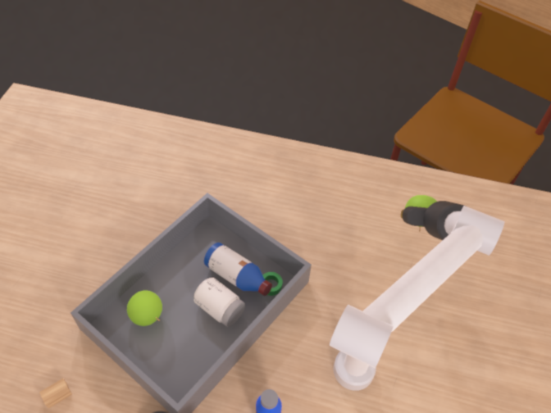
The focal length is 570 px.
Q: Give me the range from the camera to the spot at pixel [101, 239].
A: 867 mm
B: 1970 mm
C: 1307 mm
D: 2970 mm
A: C: 1307 mm
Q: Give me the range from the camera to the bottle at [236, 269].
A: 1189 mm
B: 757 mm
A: A: 1189 mm
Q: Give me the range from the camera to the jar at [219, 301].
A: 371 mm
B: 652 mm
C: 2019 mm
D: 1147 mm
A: D: 1147 mm
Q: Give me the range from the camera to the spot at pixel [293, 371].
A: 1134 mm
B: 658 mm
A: A: 1134 mm
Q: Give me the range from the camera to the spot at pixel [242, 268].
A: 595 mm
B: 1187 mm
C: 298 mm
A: B: 1187 mm
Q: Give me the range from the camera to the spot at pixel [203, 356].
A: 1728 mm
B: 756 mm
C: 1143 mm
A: C: 1143 mm
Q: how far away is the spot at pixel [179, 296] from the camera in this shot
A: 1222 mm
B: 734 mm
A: A: 1222 mm
